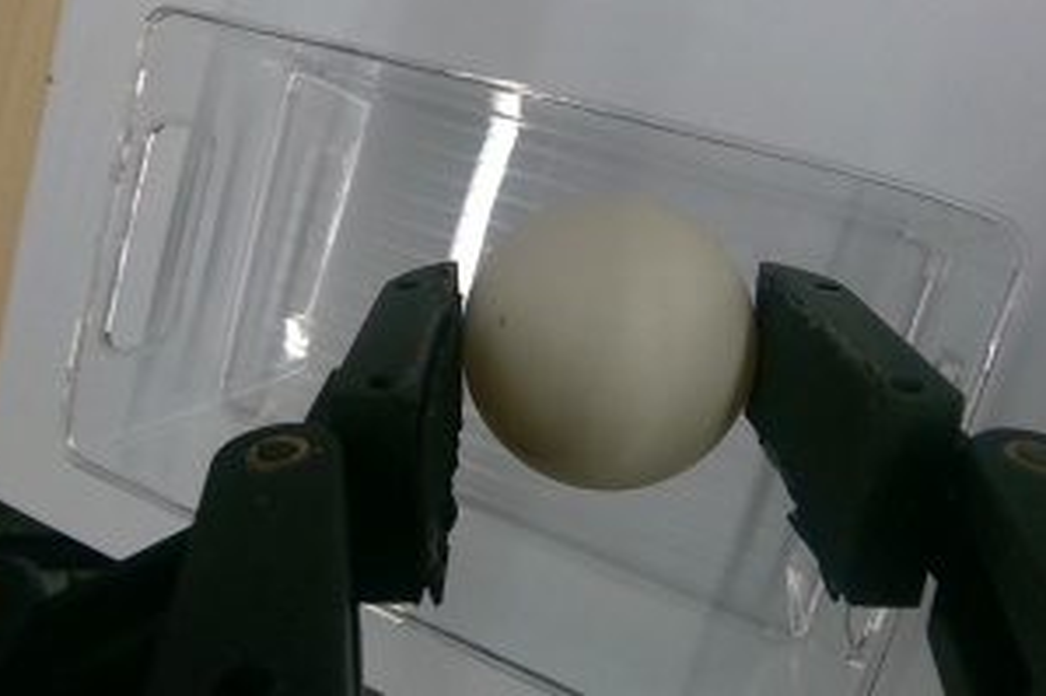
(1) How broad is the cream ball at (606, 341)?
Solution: Probably around 0.04 metres.
